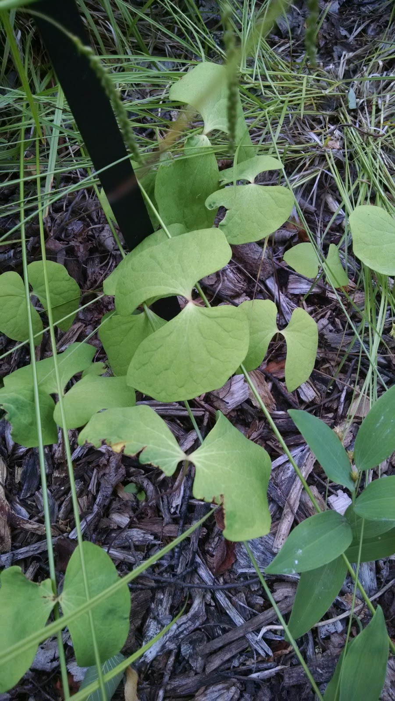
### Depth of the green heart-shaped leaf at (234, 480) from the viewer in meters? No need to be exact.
0.32

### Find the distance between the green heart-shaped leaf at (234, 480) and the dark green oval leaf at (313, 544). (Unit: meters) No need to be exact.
0.06

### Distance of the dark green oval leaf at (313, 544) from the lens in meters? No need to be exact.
0.31

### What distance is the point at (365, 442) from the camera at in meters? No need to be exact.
0.35

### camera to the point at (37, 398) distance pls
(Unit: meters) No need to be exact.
0.37

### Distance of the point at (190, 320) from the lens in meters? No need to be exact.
0.35

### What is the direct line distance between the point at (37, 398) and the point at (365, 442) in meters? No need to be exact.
0.23

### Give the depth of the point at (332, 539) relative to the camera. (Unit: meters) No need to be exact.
0.32

